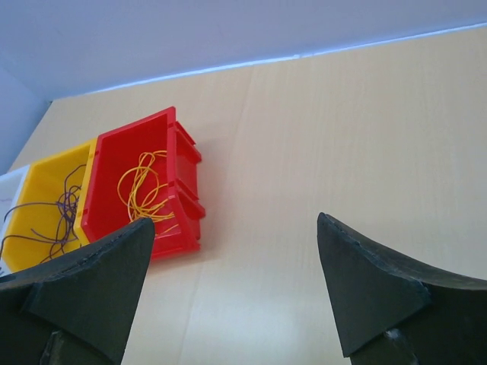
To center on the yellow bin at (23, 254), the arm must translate left.
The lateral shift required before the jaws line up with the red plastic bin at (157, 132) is 11.0cm to the left.
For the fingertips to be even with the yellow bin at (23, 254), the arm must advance 9.5cm.
